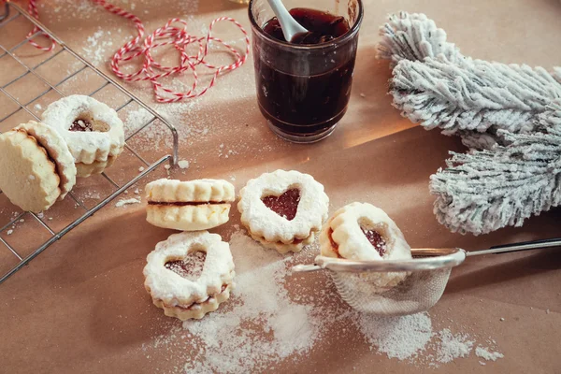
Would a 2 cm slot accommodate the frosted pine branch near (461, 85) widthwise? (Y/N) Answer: N
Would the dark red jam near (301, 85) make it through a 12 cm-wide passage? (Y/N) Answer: Y
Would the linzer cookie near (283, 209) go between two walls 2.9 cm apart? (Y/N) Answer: N
